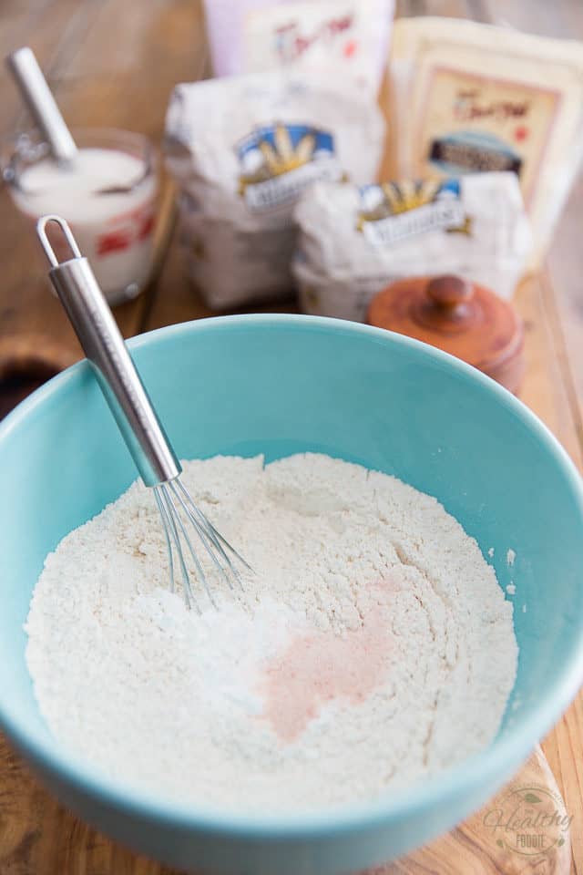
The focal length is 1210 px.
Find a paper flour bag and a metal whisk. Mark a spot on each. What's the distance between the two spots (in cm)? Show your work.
Paper flour bag: at (260, 171), depth ≈ 80.8 cm
Metal whisk: at (140, 424), depth ≈ 61.7 cm
Difference in the image plane ≈ 18.0 cm
Depth difference = 80.8 - 61.7 = 19.1 cm
Straight-line distance = sqrt(difference in the image plane^2 + depth difference^2) = sqrt(18.0^2 + 19.1^2) = 26.2 cm
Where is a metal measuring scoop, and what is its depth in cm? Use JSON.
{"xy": [52, 115], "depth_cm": 82.2}
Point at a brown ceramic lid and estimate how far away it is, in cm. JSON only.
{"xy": [455, 322], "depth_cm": 72.9}
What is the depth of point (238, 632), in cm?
61.6
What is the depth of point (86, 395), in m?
0.635
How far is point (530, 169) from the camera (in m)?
0.861
